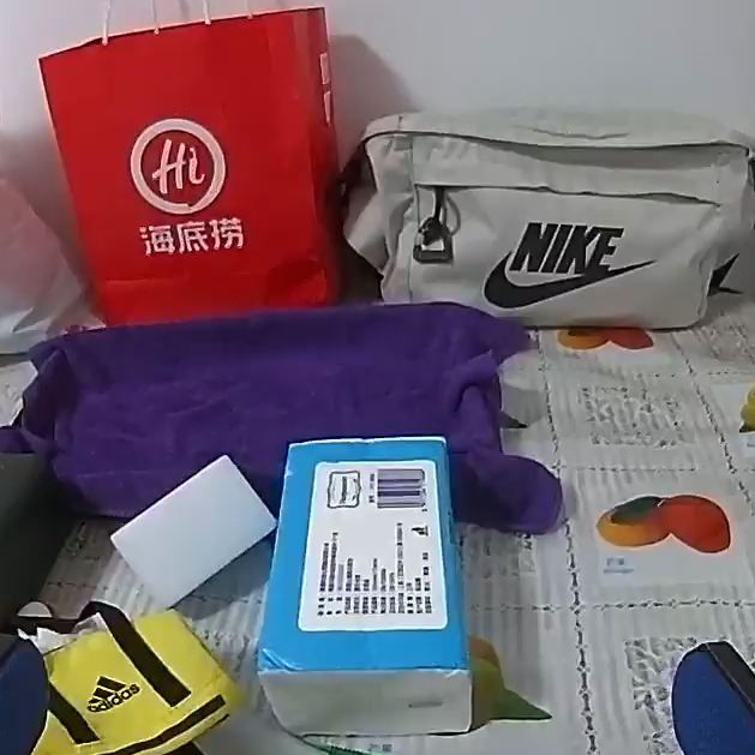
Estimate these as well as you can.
**open gripper how much for the white sponge? Reply in plain English.**
The true width of the white sponge is 2.0 in.

**Need depth of the white sponge from the camera. Reply in plain English.**
The white sponge sits 15.6 in from the camera.

**Longest visible extent of the white sponge? Reply in plain English.**
Measured along its longest side, the white sponge is about 3.1 in.

**what depth is the red paper bag at column 196, row 137 at
Reply in plain English.**
Seen from the camera, the red paper bag at column 196, row 137 lies at a depth of 22.4 in.

